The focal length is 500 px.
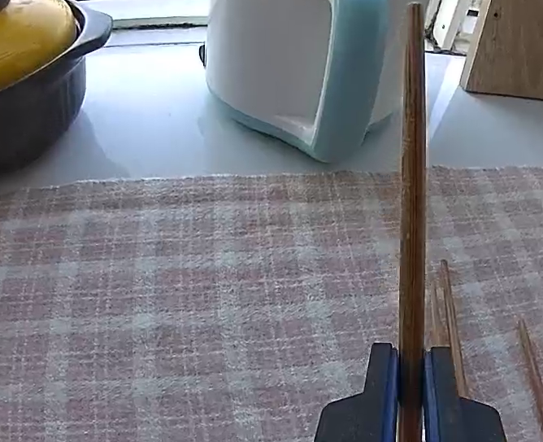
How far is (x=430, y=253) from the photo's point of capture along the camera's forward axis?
1.000 ft

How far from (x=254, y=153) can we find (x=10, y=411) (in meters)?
0.237

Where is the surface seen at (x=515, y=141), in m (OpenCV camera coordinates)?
(0.216, -0.074, 0.406)

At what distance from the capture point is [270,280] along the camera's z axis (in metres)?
0.285

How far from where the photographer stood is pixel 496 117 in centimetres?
42.9

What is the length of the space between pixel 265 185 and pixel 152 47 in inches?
8.72

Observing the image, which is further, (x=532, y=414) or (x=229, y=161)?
(x=229, y=161)

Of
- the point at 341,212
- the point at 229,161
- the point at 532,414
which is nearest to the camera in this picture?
the point at 532,414

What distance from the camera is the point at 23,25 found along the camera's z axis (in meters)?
0.296

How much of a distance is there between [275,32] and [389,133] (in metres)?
0.136

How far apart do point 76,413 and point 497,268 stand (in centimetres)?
26.6

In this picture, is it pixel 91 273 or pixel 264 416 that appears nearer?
pixel 264 416

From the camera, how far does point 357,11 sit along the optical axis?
25.6 cm

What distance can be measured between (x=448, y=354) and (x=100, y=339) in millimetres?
198

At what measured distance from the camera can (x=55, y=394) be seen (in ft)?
0.751

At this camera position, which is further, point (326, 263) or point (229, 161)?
point (229, 161)

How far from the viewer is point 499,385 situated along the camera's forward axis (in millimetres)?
242

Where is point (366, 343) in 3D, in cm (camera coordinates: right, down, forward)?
(4.9, 6.6, 25.9)

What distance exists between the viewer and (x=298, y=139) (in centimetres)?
35.1

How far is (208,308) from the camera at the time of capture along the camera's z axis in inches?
10.59

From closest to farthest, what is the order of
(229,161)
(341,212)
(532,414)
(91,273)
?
(532,414)
(91,273)
(341,212)
(229,161)

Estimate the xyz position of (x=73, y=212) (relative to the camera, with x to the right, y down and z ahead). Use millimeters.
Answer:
(-131, -6, 309)

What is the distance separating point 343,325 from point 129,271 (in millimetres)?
126
